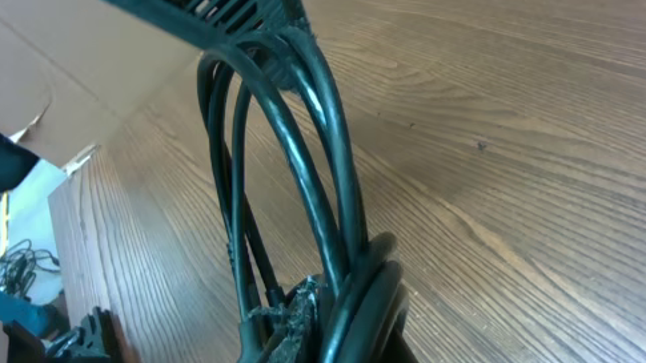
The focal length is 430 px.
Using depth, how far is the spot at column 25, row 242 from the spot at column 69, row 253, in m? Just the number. 2.41
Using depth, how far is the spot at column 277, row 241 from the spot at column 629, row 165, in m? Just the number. 0.35
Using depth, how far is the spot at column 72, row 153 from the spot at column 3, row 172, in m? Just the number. 2.88
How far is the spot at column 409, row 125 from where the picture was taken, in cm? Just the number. 49
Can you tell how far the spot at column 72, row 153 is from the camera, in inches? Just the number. 33
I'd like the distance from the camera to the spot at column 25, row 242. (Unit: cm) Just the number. 267
